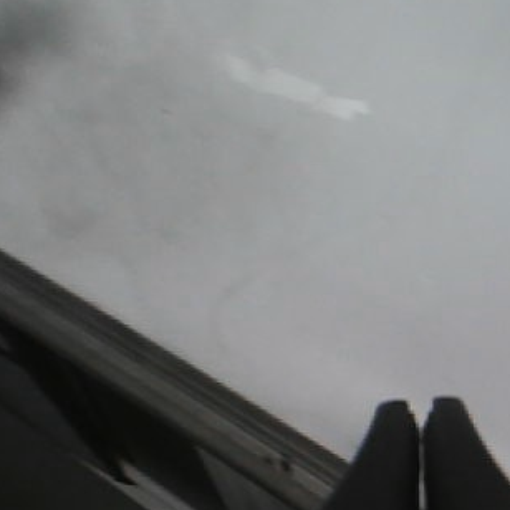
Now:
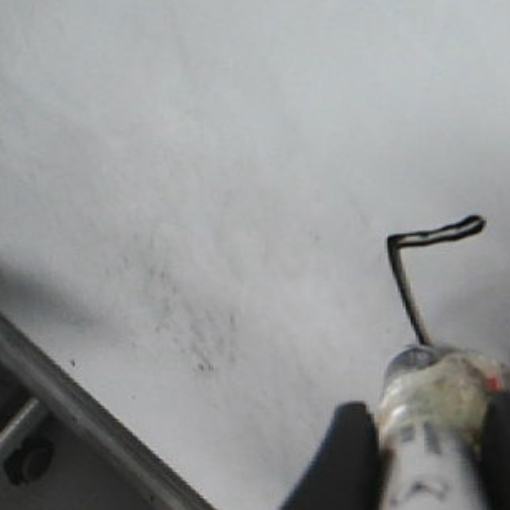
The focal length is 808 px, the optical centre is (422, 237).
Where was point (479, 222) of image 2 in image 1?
out of view
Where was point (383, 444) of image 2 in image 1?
on the gripper
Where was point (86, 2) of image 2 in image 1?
out of view
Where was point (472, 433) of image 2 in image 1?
on the gripper
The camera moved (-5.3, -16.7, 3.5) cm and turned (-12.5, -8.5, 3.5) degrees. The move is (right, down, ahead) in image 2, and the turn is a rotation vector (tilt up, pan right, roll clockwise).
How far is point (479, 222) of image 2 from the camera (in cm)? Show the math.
Same point in image 1: out of view, so can't triangulate
Depth by eye ≈ 18.6 cm
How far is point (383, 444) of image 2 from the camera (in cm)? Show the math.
Same point in image 1: it moves with the camera, so can't triangulate
Depth by eye ≈ 9.6 cm
